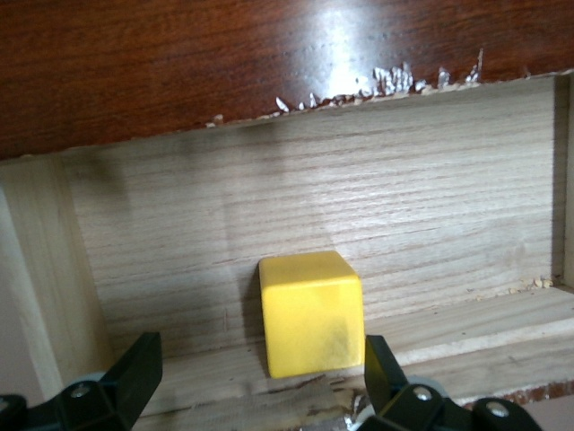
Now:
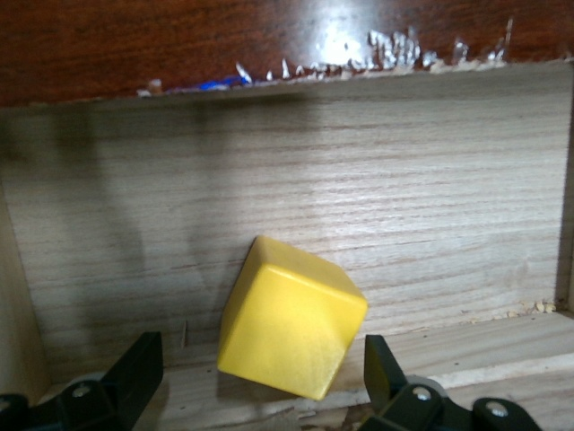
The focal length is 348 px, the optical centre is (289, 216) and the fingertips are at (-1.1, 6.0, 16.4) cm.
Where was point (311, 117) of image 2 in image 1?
[326, 127]
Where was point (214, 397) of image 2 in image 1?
[256, 370]
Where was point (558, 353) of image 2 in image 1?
[553, 320]
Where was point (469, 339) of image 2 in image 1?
[475, 313]
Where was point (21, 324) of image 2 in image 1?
[92, 316]
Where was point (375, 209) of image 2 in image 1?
[385, 203]
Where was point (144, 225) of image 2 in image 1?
[189, 228]
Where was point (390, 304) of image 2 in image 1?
[403, 286]
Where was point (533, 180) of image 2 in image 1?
[524, 170]
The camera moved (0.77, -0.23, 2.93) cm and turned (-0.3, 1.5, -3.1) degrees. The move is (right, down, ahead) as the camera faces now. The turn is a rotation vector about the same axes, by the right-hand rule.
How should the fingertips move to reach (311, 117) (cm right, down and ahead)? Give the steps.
Same point in image 1: (326, 127)
Lens distortion: small, but the parallax is too slight for a reliable depth
Depth ≈ 17.1 cm
Right of the camera = (x − centre x) × depth ÷ focal length = (311 − 289) × 17.1 ÷ 348 = 1.1 cm
Down from the camera = (y − centre y) × depth ÷ focal length = (117 − 216) × 17.1 ÷ 348 = -4.9 cm
From the fingertips = (right, down, depth) − fingertips = (1.1, -4.9, 17.1) − (-1.1, 6.0, 16.4) = (2.2, -10.9, 0.7) cm
Is that point where the fingertips would close? no
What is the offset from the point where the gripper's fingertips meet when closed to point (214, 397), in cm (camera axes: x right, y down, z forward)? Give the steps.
Same point in image 1: (256, 370)
Lens distortion: small
With the camera's turn undone = (256, 370) rotated by (0.3, -1.5, 3.1) degrees = (239, 366)
Parallax in y = 366 − 397 = -31 px
Pixels from centre = 366 − 216 = 150 px
Depth = (focal length × move down − pixels from centre × move ahead) ÷ parallax = (348 × (-0.23) − 150 × 2.93) ÷ (-31) = (-80.04 − 439.5) ÷ (-31) = -519.54 ÷ (-31) = 16.8 cm
Right of the camera = (x − centre x) × depth ÷ focal length = (214 − 289) × 16.8 ÷ 348 = -3.6 cm
Down from the camera = (y − centre y) × depth ÷ focal length = (397 − 216) × 16.8 ÷ 348 = 8.7 cm
From the fingertips = (right, down, depth) − fingertips = (-3.6, 8.7, 16.8) − (-1.1, 6.0, 16.4) = (-2.5, 2.7, 0.4) cm
Is that point where the fingertips would close? no
